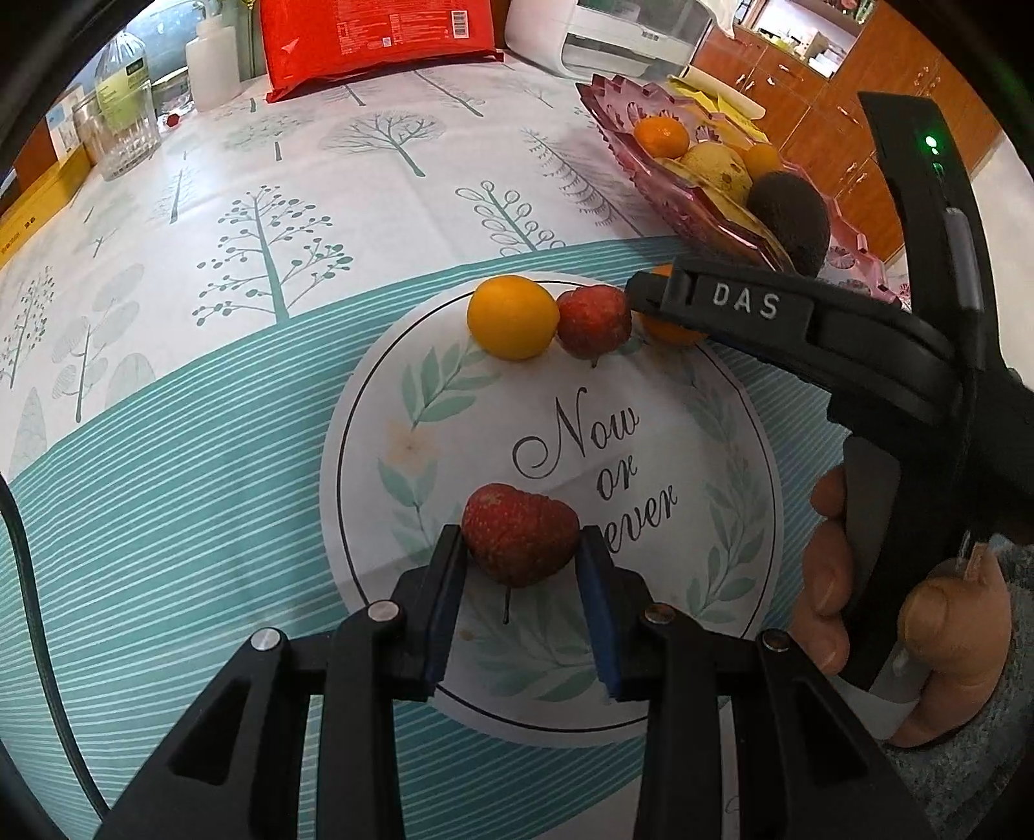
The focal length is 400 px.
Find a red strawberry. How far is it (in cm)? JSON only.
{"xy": [521, 543], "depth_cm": 10.4}
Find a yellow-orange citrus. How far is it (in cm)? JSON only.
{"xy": [512, 317], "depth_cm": 13.8}
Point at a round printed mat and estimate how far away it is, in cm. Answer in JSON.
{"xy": [724, 492], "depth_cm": 15.9}
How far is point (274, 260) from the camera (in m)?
0.157
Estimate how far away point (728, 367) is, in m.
0.189
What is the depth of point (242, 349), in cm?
13.7
